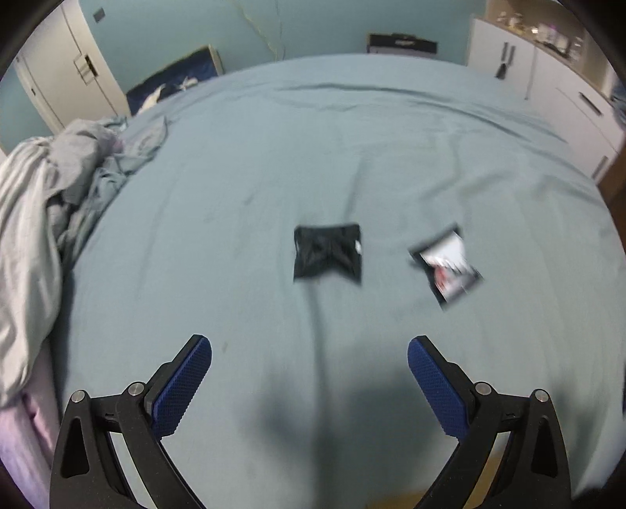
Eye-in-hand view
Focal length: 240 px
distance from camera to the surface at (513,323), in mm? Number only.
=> 179
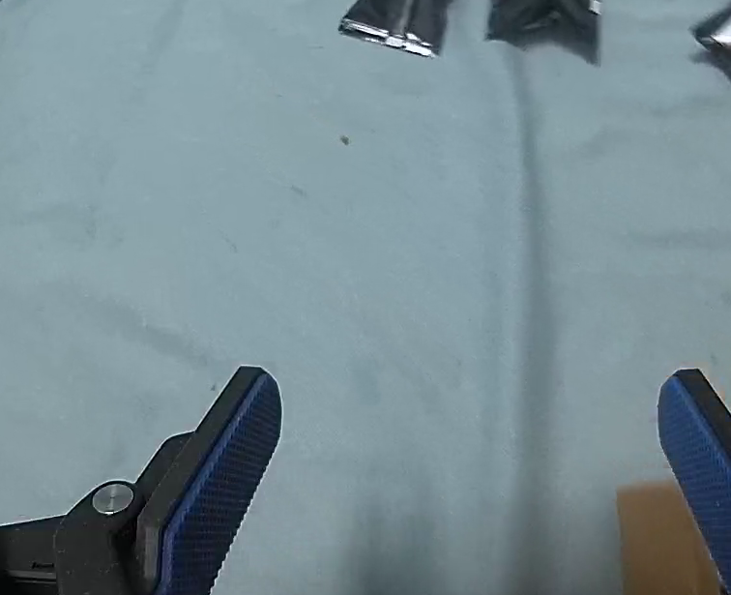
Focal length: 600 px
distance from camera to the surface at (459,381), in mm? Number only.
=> 239
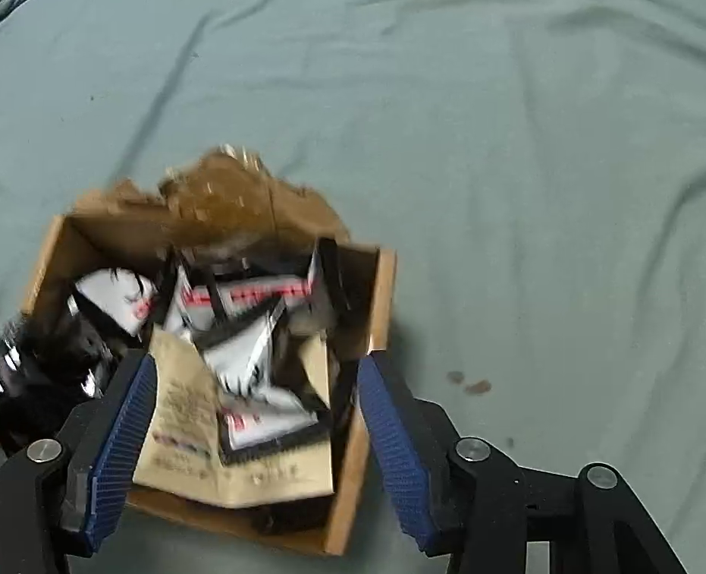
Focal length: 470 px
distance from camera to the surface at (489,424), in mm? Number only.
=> 237
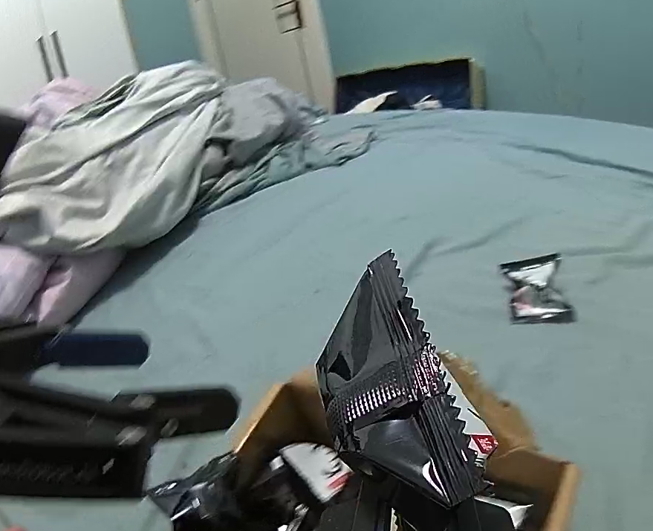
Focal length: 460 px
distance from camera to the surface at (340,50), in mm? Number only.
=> 2132
